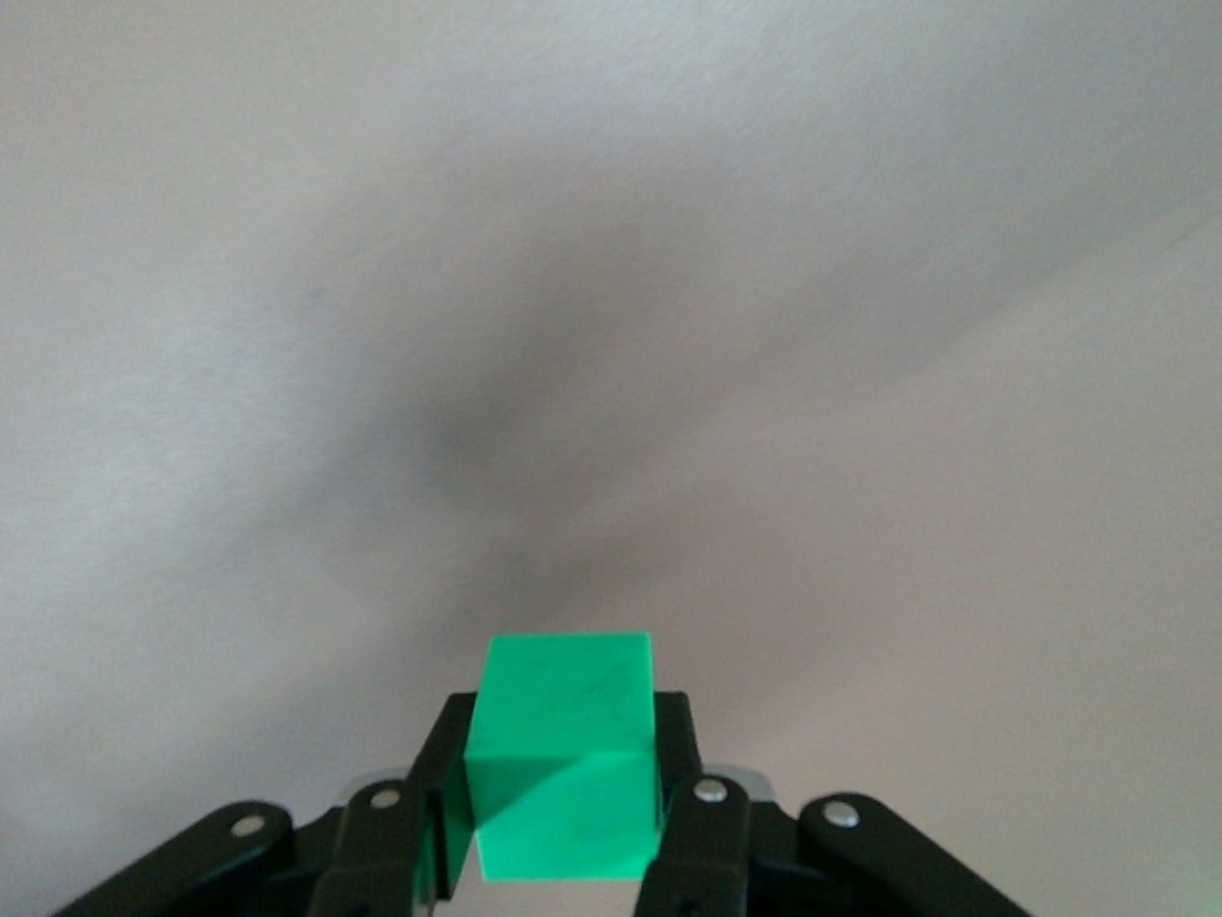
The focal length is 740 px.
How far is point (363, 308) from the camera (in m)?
0.250
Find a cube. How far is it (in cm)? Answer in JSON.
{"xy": [568, 753], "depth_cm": 13.1}
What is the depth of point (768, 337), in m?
0.254
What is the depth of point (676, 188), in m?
0.233
